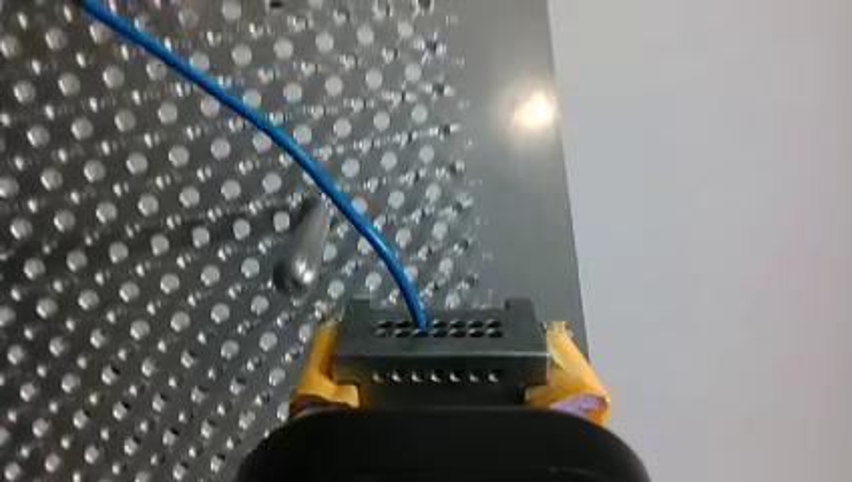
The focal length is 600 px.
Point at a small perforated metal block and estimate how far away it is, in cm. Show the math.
Position in the image: (465, 362)
Endpoints: (334, 352), (545, 352)
Size in pixels = 545 - 334 = 211 px
True size ≈ 4.0 cm
Depth = focal length × true size / size in pixels = 600 × 4.0 / 211 = 11.4 cm
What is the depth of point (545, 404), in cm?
11.1
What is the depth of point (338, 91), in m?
0.299
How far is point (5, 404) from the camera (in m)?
0.307
